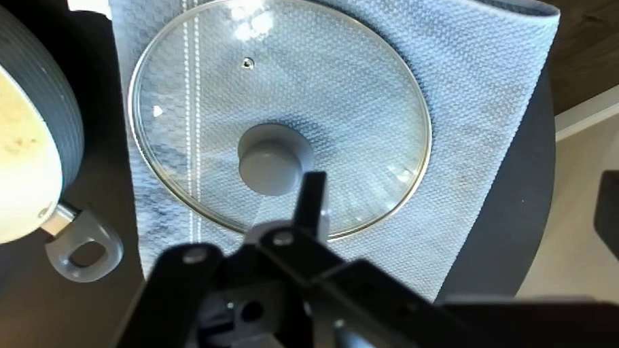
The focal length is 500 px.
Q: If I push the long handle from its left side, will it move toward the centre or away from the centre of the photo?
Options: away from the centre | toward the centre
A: toward the centre
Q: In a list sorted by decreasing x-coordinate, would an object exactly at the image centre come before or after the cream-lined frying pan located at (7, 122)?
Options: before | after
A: before
